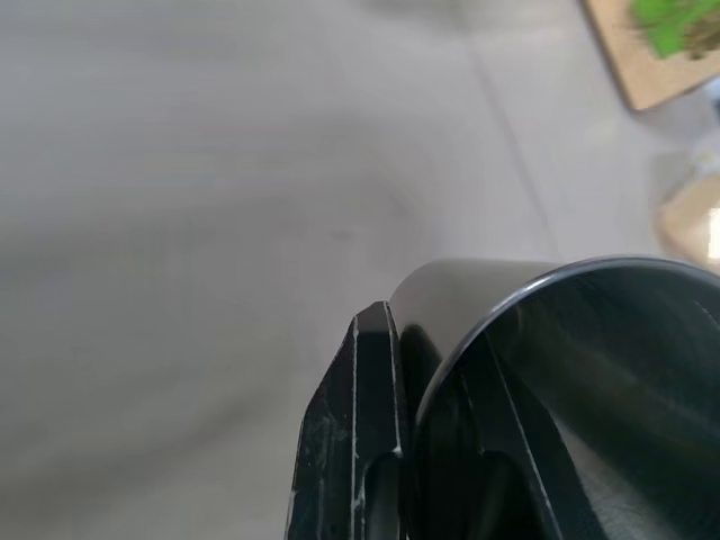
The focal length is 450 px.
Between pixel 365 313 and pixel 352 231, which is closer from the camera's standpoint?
pixel 365 313

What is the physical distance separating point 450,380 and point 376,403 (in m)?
0.012

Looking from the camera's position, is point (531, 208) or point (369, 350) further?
point (531, 208)

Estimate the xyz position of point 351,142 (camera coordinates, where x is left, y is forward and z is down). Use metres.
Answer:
(0.002, 0.174, -0.050)

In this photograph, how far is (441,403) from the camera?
0.211ft

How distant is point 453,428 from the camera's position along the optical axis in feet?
0.202

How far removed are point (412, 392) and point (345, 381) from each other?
1.0cm

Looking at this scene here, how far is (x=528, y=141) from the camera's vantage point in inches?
9.86

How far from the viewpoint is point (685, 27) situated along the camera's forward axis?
282 millimetres

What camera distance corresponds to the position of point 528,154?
0.811 ft

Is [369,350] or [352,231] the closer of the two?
[369,350]

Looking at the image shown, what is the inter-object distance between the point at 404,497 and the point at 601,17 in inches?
14.48

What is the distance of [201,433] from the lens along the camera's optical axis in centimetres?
10.7

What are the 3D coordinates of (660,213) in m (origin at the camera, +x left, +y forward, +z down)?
(-0.207, 0.299, -0.038)

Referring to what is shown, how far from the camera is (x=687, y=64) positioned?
295 mm

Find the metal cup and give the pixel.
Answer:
(574, 372)

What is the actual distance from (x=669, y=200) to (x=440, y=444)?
313 mm

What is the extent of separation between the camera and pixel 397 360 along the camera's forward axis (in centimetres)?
6.8
